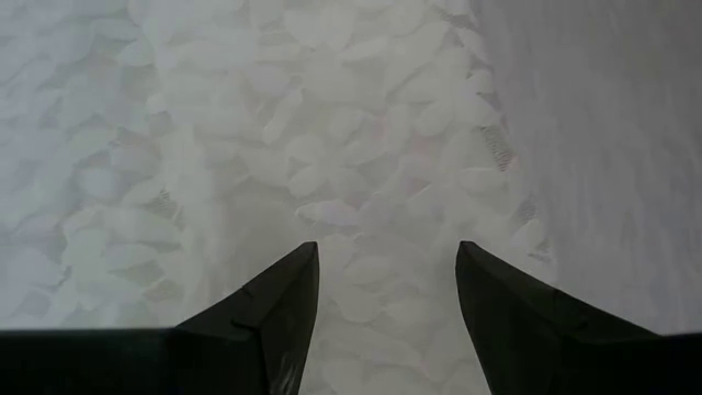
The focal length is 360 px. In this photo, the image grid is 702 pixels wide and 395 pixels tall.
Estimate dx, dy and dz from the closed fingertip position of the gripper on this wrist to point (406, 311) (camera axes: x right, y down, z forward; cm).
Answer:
(1.0, 2.5, 2.8)

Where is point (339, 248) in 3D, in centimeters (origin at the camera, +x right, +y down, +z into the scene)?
(-0.6, 2.0, 14.1)

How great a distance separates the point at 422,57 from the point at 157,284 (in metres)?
0.143

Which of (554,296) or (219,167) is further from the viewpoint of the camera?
(219,167)

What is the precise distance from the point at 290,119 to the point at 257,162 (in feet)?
0.075

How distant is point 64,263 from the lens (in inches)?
5.46

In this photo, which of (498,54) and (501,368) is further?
(498,54)

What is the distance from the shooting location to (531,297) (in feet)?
0.230

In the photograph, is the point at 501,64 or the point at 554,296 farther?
the point at 501,64

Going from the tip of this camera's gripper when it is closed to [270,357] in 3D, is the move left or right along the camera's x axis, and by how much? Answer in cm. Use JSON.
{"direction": "left", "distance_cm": 2.6}

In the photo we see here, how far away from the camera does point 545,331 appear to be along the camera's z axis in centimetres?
6.3

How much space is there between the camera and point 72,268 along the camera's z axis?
0.138 metres

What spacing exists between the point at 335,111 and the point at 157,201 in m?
0.081

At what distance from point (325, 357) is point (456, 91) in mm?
120

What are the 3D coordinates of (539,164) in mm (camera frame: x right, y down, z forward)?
(76, -14, 145)

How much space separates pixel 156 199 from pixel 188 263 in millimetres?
30

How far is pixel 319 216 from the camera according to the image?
0.142m

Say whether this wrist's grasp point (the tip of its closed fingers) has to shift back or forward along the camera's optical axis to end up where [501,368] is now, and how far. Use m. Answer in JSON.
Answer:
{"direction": "back", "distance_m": 0.031}

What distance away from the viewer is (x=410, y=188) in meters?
0.143

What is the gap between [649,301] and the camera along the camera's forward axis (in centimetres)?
13.7

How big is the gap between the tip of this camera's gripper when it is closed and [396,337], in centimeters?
4.4

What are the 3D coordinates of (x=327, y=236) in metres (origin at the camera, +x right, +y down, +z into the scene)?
(-0.010, 0.015, 0.141)

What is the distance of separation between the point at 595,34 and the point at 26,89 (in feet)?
0.801

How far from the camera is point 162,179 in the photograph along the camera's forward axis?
14.4 cm

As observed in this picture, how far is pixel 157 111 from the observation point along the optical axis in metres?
0.147
